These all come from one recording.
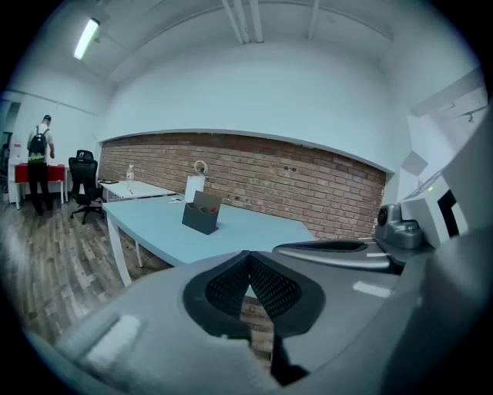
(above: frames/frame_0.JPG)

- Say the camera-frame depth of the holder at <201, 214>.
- 0.467 metres from the camera.
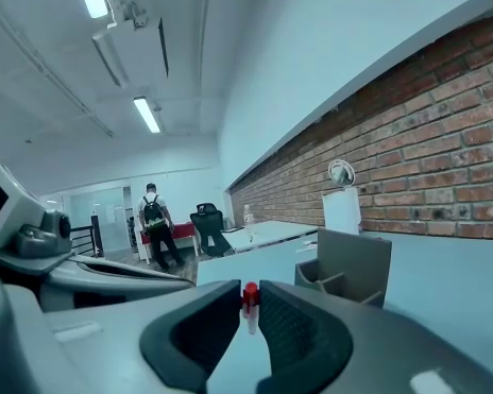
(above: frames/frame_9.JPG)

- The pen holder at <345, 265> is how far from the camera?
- Roughly 0.205 metres.
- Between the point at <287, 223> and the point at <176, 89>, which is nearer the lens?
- The point at <287, 223> is closer to the camera.
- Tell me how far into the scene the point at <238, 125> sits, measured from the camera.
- Somewhere near 2.091 metres.
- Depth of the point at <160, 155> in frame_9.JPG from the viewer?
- About 3.792 metres.
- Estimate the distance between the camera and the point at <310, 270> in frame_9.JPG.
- I'd say 0.273 metres.
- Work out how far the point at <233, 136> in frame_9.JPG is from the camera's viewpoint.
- Somewhere near 2.455 metres.
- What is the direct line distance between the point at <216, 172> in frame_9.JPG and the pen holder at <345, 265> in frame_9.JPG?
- About 4.003 metres.
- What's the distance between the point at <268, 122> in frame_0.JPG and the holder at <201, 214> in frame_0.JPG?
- About 0.836 metres apart.
